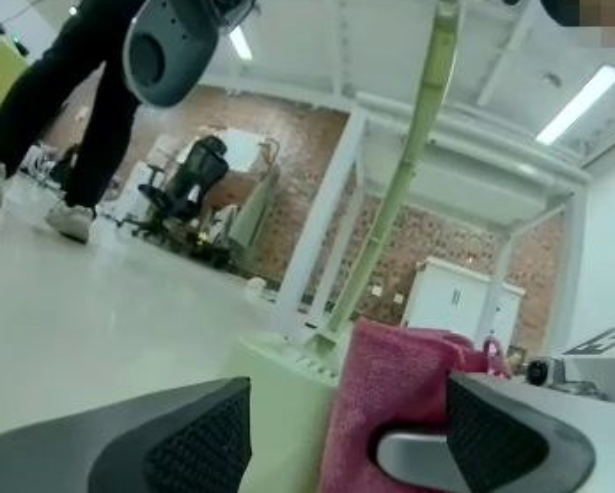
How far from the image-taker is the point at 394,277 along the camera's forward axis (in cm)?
275.5

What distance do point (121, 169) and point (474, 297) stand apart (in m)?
4.968

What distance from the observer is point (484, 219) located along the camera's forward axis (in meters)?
1.054

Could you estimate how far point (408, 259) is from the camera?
277.0cm

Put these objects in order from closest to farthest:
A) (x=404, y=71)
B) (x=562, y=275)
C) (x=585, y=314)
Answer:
1. (x=562, y=275)
2. (x=585, y=314)
3. (x=404, y=71)

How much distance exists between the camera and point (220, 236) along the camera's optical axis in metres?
2.589

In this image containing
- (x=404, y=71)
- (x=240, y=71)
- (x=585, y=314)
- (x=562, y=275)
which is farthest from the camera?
(x=240, y=71)

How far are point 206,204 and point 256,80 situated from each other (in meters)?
2.050

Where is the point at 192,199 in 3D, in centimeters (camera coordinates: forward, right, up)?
(241.8, -107.2, 42.9)

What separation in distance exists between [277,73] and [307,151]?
1.527 m

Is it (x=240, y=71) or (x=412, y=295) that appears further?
(x=240, y=71)

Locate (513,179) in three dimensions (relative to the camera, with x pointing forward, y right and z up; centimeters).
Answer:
(67.4, 63.5, 21.1)

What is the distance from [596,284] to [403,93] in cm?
327.6

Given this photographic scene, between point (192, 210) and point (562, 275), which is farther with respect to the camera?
point (192, 210)

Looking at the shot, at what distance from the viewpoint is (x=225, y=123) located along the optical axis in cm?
358.5

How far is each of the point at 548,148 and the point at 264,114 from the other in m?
3.753

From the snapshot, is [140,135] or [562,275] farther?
[140,135]

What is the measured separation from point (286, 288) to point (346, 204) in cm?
247.0

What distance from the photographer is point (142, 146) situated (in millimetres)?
3773

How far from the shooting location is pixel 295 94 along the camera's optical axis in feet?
11.445

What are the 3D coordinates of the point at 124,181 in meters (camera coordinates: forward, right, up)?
(3.649, -2.740, 0.942)

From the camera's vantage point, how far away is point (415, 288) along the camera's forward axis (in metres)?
2.473

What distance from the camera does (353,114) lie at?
76.9 cm
